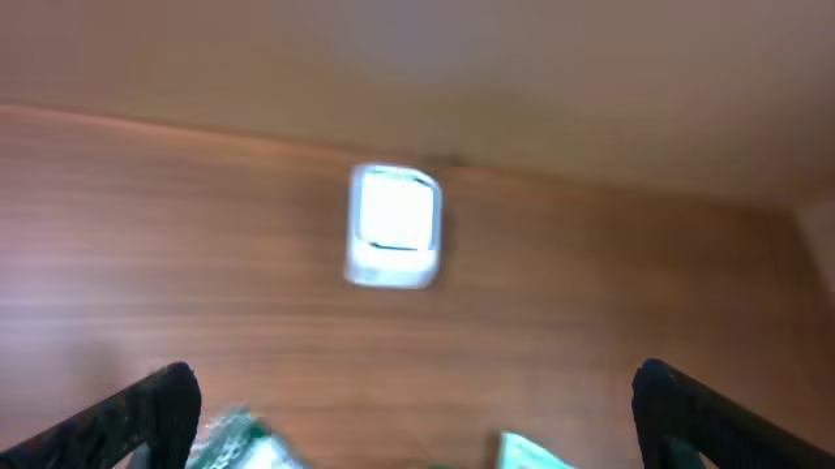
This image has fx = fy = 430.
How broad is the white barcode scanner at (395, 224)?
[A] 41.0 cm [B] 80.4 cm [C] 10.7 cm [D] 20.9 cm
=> C
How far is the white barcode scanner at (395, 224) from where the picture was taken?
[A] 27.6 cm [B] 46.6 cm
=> B
